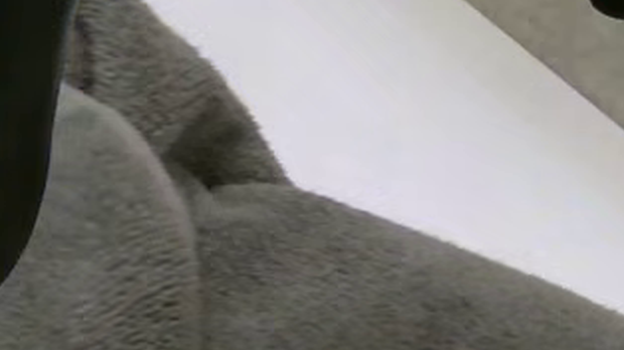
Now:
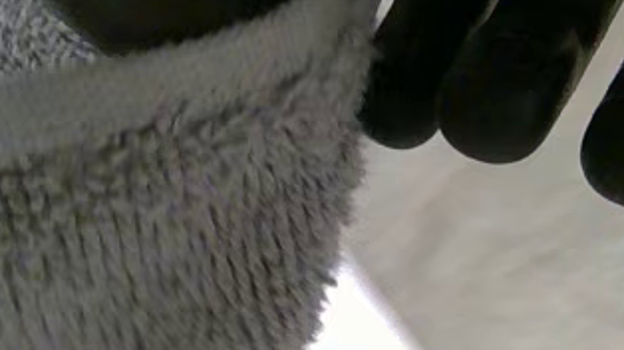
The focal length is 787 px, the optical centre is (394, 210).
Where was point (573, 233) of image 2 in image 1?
out of view
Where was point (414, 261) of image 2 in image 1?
out of view
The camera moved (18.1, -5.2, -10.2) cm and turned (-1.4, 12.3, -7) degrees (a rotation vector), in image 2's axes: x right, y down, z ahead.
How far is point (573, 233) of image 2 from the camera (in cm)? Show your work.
Same point in image 1: out of view, so can't triangulate
Depth by eye: about 70.5 cm
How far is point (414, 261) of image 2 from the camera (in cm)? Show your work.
Same point in image 1: out of view, so can't triangulate
Depth by eye: about 79.5 cm
